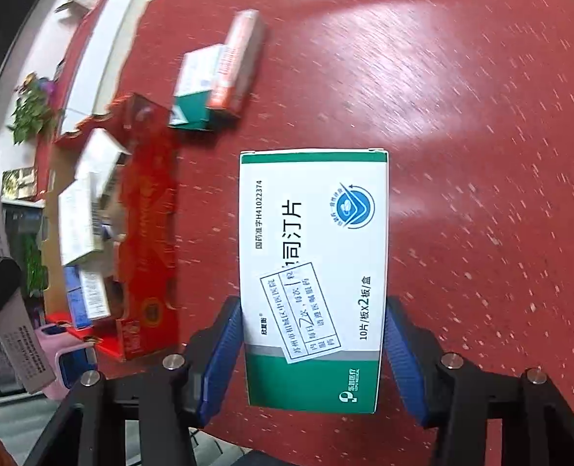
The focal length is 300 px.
Query: Which of the broader white-and-green tablet box and the surface at (224,285) is at the greater distance from the camera?
Result: surface at (224,285)
Query: Which is further into the scene, the surface at (256,392) or the open red cardboard tray?
Result: open red cardboard tray
